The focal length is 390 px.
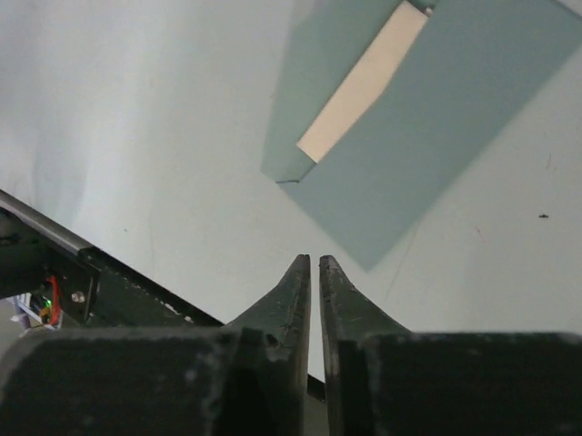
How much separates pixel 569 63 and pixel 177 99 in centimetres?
32.2

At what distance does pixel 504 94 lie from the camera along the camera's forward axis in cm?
24.9

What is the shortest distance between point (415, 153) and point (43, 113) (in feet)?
1.481

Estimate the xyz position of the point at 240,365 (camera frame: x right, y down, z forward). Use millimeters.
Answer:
(-4, 13, 33)

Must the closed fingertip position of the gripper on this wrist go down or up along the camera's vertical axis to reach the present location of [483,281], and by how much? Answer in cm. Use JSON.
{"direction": "down", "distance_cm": 2.7}

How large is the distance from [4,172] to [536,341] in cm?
65.5

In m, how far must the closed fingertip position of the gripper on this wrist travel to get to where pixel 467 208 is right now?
0.166

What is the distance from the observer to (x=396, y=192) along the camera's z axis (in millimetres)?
290

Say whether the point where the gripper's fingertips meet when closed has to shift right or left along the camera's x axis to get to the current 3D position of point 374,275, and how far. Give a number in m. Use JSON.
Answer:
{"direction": "right", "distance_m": 0.057}

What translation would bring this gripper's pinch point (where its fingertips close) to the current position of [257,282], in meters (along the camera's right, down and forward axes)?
(-0.039, 0.041, 0.210)

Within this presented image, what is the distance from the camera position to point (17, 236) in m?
0.521

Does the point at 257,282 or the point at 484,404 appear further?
the point at 257,282

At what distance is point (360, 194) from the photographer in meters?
0.304

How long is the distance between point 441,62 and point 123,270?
382 millimetres

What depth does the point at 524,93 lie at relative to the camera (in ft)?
0.799

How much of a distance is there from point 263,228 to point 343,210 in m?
0.078

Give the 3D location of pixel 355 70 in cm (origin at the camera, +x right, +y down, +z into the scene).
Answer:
(4.9, -11.3, 29.7)

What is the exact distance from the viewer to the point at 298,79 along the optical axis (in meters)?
0.320

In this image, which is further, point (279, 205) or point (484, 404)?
point (279, 205)

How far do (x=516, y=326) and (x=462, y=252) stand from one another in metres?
0.062

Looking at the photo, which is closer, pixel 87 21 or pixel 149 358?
pixel 149 358

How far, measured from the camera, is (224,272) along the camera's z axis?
377 mm

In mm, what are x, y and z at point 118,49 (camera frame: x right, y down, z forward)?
(-180, -176, 418)

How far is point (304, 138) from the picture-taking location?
0.323 metres

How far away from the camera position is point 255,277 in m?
0.360

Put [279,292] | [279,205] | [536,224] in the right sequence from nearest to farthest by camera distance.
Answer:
[279,292]
[536,224]
[279,205]

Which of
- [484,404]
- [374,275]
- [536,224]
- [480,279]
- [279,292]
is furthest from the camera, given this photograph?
[374,275]
